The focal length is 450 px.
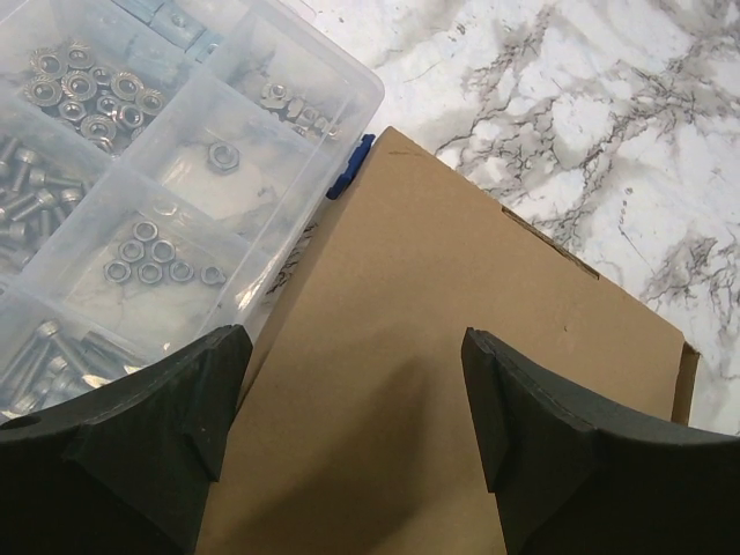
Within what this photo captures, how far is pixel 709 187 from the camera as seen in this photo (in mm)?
376

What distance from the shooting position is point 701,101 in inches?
15.79

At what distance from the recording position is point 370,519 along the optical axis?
5.75 inches

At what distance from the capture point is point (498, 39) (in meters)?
0.311

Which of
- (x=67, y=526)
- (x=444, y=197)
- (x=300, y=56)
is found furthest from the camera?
(x=300, y=56)

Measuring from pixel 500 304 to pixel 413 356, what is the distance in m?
0.042

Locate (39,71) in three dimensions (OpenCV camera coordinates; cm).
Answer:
(-14.1, -9.0, 18.9)

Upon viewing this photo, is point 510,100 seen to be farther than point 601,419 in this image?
Yes

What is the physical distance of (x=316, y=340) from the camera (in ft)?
0.490

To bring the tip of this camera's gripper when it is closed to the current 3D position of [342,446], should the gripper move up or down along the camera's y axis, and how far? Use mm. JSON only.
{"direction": "down", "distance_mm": 34}

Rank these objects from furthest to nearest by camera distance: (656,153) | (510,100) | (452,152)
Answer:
(656,153) → (510,100) → (452,152)

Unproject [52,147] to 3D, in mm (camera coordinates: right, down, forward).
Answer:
(-133, -56, 185)

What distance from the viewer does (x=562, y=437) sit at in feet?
0.247

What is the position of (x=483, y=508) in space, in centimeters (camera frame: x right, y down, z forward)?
(3.9, 8.0, 16.1)

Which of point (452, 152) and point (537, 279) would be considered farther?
point (452, 152)

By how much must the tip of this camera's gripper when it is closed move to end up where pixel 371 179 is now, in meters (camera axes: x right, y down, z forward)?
(0.006, -0.057, 0.017)

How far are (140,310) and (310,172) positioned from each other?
0.341 feet

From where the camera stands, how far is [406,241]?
16.7 cm

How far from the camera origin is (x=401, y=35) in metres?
0.276

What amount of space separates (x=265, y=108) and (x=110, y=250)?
0.335ft

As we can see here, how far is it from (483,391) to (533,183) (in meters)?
0.205

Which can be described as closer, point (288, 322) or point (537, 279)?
point (288, 322)

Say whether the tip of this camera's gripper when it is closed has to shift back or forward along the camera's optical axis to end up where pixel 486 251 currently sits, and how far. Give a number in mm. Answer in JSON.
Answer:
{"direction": "forward", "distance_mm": 28}

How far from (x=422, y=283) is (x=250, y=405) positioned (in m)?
0.072

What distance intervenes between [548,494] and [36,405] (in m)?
0.171

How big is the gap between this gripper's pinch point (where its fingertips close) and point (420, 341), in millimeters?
27

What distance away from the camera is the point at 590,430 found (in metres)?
0.067
